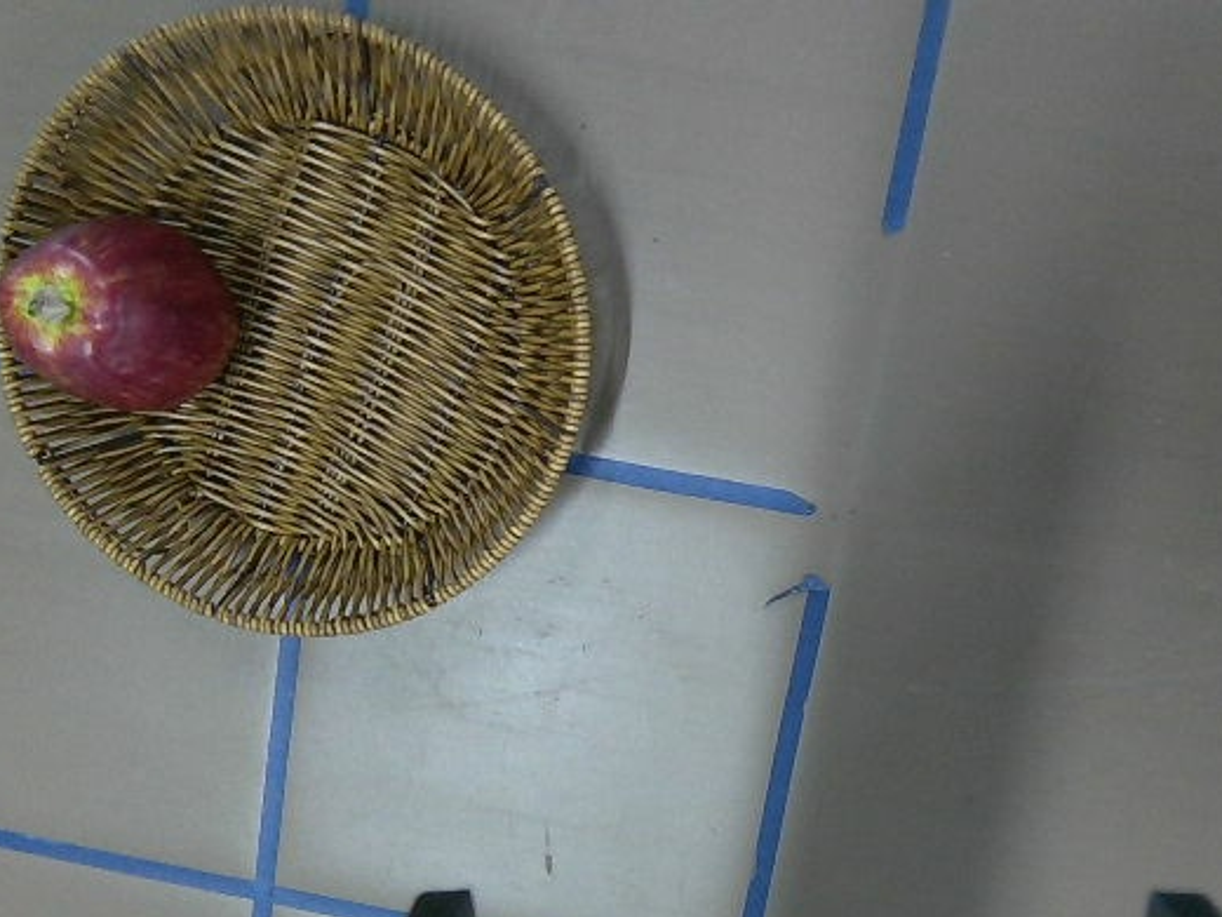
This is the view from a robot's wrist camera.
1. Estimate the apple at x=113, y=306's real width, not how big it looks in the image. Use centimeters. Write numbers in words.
Eight centimetres.
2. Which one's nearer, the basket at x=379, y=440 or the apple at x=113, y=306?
The apple.
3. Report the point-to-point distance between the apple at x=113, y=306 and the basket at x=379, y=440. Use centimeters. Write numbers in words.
Twelve centimetres.
